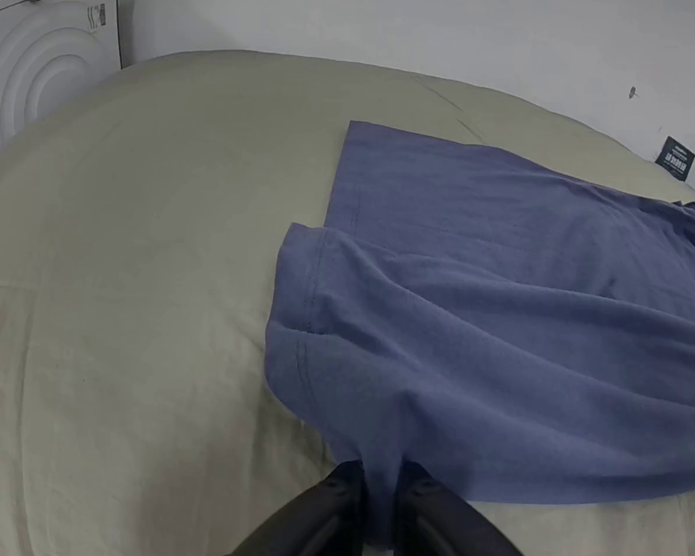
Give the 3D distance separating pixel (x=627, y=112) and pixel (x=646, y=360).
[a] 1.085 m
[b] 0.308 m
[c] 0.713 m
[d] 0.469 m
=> [a]
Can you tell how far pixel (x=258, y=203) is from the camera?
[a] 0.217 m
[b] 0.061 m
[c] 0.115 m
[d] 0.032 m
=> [a]
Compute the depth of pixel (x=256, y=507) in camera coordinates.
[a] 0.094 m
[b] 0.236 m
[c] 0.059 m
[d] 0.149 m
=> [a]
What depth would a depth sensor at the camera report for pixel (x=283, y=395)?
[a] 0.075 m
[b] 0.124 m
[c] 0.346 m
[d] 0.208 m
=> [b]
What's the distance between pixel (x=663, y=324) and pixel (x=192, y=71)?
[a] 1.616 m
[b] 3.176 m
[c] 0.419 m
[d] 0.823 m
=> [d]
